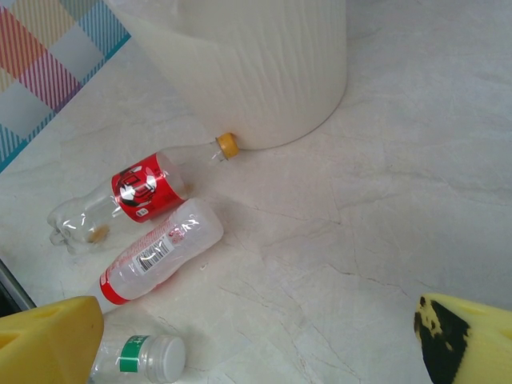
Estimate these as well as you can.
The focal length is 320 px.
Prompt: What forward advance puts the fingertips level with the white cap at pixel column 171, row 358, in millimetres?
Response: 122

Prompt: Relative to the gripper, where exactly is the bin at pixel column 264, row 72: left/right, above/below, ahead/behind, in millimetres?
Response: right by 9, up by 43 and forward by 260

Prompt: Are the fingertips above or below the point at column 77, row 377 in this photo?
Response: above

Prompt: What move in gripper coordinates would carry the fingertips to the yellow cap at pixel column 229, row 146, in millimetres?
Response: left by 31, down by 45 and forward by 299

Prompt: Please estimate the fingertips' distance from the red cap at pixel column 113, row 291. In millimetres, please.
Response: 293

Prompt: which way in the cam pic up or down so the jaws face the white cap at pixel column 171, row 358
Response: down

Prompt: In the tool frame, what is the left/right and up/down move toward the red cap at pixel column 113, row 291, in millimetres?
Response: left by 151 and down by 170

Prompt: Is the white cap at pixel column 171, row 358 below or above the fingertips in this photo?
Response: below

